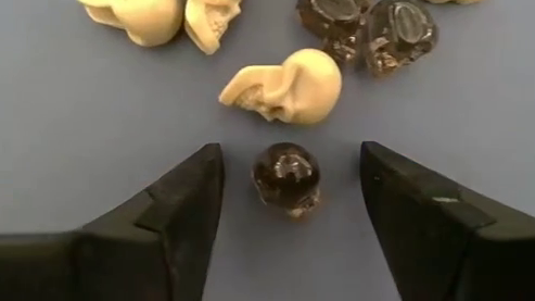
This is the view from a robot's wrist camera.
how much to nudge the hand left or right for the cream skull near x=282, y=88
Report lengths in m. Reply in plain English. 0.003 m left, roughly.
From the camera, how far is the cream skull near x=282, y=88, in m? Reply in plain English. Maybe 0.096 m.
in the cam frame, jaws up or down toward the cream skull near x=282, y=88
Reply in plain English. Go up.
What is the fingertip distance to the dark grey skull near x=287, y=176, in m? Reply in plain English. Approximately 0.015 m.
